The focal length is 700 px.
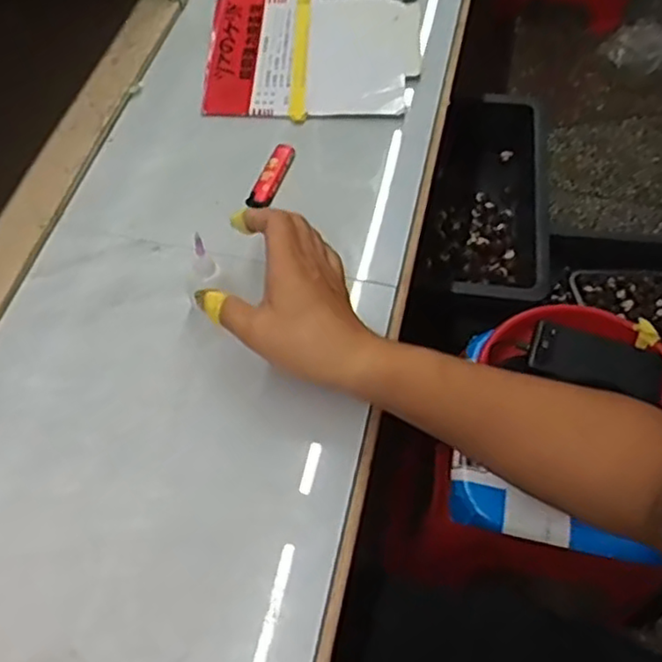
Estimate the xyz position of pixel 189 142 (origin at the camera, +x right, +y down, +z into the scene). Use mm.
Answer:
(-138, -184, 675)

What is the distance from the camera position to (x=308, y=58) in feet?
2.40

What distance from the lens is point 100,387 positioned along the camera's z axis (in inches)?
21.12

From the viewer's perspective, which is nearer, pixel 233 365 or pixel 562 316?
pixel 233 365

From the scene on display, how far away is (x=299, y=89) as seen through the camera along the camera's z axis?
2.307ft

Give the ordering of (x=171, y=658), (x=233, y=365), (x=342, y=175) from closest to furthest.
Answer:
(x=171, y=658) → (x=233, y=365) → (x=342, y=175)

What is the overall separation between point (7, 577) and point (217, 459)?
15.7cm

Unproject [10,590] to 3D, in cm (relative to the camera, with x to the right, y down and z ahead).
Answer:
(-21.3, 17.2, 46.4)

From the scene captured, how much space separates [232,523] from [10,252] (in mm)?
307

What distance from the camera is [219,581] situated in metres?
0.47

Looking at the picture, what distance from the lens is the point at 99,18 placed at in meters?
0.72

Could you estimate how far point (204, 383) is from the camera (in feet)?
1.75

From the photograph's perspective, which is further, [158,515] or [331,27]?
[331,27]

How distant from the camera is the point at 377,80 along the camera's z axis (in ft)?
2.37

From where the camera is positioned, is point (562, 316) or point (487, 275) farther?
point (487, 275)

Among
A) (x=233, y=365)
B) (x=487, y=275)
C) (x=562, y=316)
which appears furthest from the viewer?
(x=487, y=275)

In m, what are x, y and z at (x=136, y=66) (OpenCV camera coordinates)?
(-0.202, -0.276, 0.720)

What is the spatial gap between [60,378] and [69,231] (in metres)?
0.14

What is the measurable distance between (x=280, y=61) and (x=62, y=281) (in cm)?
32.6

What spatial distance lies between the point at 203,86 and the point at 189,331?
29.6 cm

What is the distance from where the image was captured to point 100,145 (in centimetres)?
66.4

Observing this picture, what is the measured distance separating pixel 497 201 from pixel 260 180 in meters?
0.62

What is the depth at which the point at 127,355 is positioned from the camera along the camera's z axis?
1.796 ft
